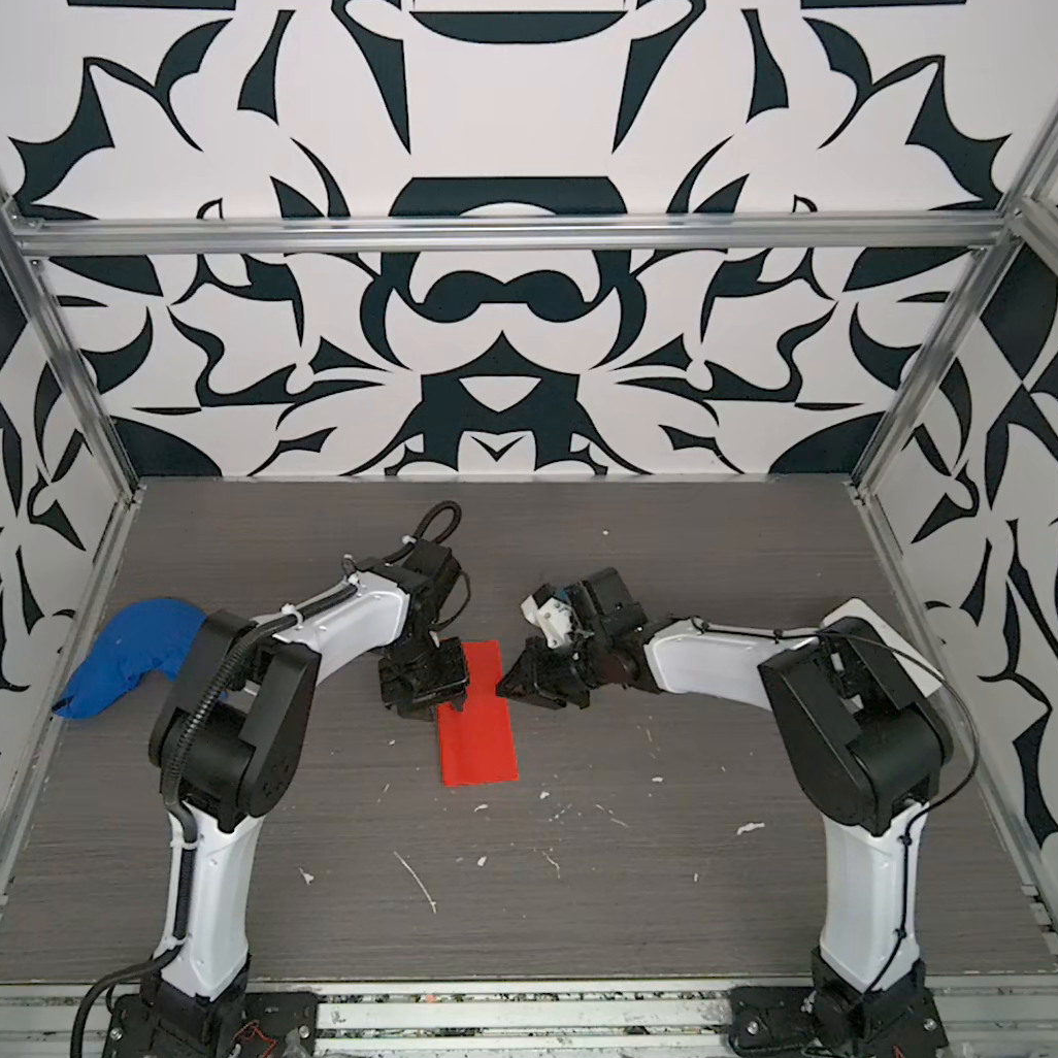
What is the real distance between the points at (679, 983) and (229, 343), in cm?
96.6
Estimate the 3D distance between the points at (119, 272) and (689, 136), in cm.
72.0
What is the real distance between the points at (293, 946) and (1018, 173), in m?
1.199
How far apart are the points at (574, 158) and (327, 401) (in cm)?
49.1
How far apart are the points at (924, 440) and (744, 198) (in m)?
0.474
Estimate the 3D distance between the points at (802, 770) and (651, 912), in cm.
35.2
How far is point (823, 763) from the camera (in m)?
0.545
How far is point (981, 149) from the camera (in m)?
0.905
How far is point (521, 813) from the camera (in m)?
0.903
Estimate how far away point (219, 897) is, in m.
0.602
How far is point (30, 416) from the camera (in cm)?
103.9
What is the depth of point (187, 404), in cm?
118.2
